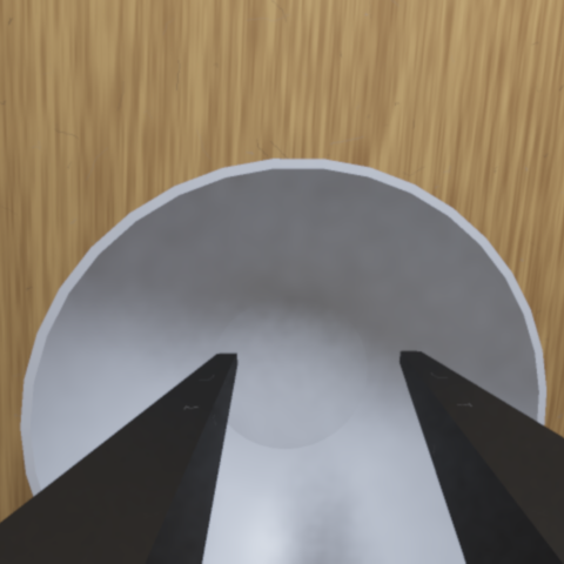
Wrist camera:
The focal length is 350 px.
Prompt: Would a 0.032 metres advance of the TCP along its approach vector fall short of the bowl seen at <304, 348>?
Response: yes

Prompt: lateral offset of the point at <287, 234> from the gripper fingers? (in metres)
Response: left: 0.01

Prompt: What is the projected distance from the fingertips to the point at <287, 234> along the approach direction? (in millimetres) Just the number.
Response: 48

